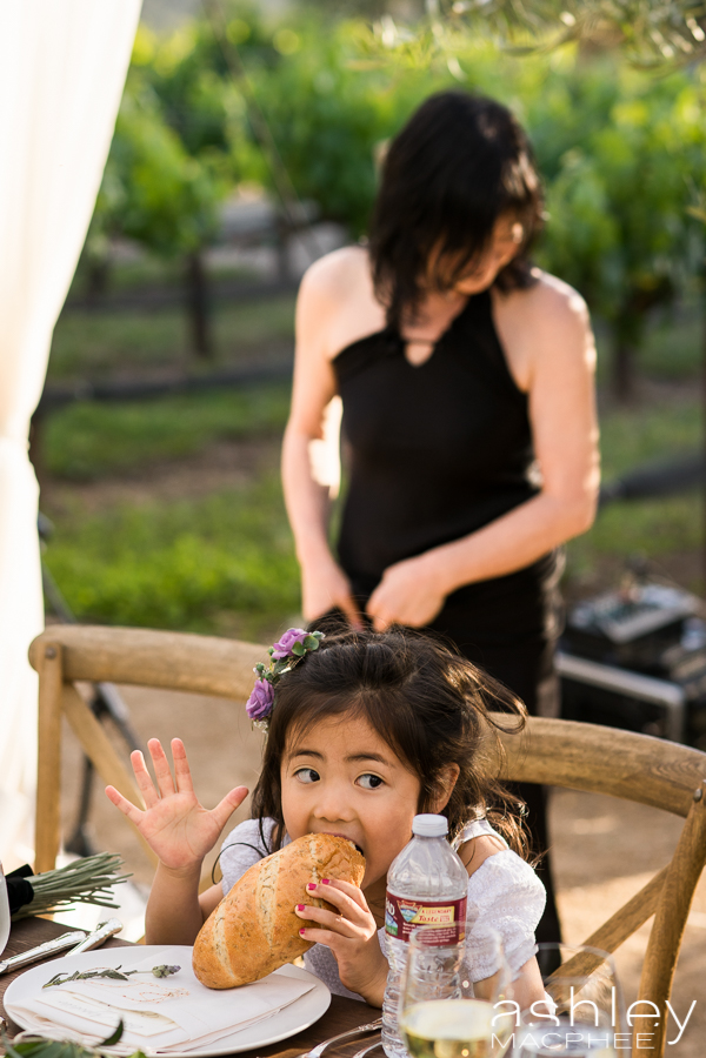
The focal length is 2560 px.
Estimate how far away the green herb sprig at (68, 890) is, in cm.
233.9
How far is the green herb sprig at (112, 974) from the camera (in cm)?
216.4
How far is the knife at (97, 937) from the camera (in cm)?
226.2
